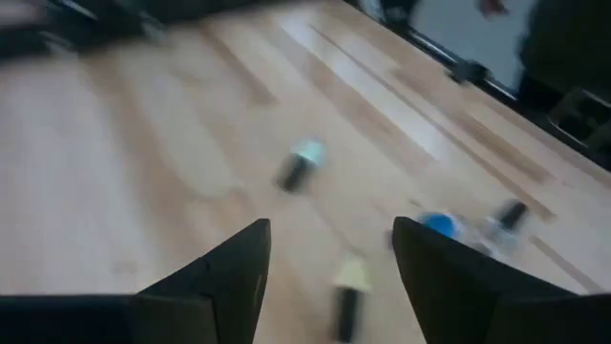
### Give the 3D distance separating the spot at pixel [151, 256] and the spot at pixel [424, 285]. Answer in cm. Leave out the unit.
20.9

### Do you think the spot at pixel [141, 17] or the spot at pixel [167, 200] is closer to the camera?
spot at pixel [167, 200]

### Looking at this photo, is the spot at pixel [373, 295] or the spot at pixel [424, 285] farther from where the picture was taken?
spot at pixel [373, 295]

### what's the gap in depth from the spot at pixel [151, 256] to the spot at pixel [575, 224]
Answer in cm. Leave out the unit.
4.2

